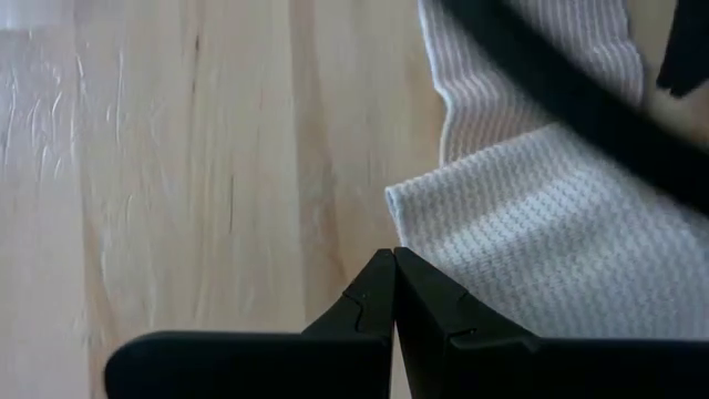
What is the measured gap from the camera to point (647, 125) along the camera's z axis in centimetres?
12.9

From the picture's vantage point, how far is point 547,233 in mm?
124

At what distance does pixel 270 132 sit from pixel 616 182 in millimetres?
127

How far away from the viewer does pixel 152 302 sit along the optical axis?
0.139m

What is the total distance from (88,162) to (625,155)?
0.667 ft

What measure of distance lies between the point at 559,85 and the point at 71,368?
0.218 metres

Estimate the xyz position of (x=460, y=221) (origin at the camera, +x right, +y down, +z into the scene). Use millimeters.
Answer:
(37, 7, 128)

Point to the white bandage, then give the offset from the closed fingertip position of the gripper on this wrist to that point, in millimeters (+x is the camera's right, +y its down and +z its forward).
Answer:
[554,244], offset (58, -5, 14)

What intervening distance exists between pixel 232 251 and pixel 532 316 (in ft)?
0.364

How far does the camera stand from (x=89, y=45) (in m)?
0.140

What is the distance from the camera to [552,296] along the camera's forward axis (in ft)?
0.398

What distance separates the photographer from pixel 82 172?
0.140 meters

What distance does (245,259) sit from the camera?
0.452 feet

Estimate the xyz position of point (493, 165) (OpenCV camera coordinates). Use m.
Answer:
(0.050, -0.013, 0.131)

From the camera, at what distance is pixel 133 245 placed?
5.47 inches
